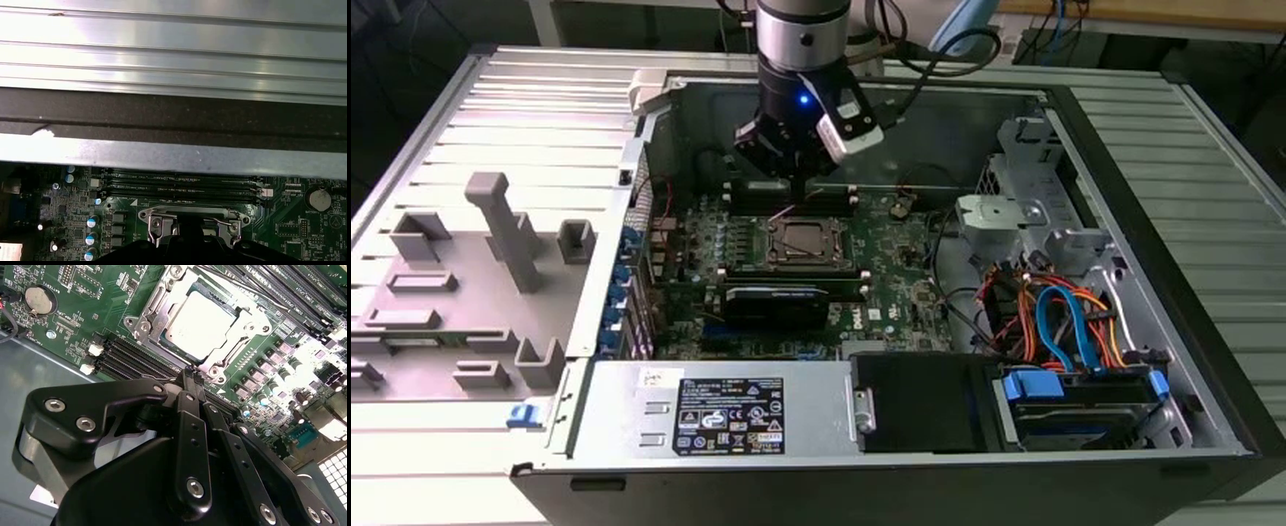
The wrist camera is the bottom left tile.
Before the grasp: does the coin battery at (x=39, y=298) fit within a 6 cm grip aperture? Reply YES or NO. YES.
Work out how far the coin battery at (x=39, y=298) is from the cpu cover at (x=147, y=318). 8.3 cm.
